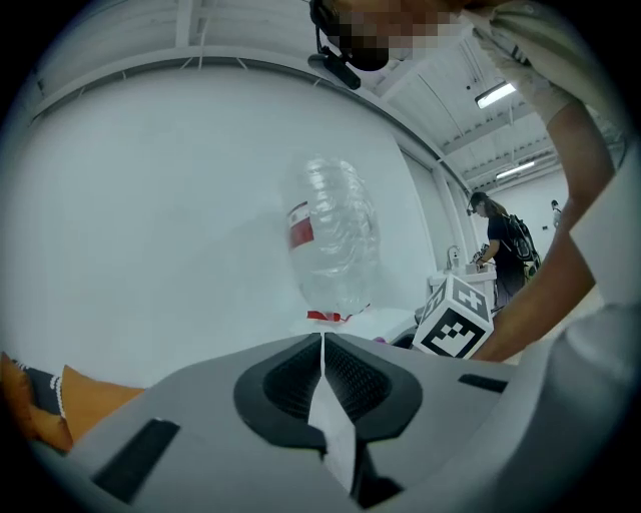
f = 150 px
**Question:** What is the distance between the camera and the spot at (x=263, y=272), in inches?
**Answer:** 20.1 inches.

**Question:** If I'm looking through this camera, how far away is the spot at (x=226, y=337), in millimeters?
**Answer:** 420 millimeters.

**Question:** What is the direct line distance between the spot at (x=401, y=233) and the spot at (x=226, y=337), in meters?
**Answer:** 1.066 meters.

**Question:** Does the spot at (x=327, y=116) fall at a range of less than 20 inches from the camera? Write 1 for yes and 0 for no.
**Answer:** 0

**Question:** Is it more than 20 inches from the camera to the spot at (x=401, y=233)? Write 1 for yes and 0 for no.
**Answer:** 1

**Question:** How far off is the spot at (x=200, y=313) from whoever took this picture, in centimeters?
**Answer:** 39.2 centimeters.

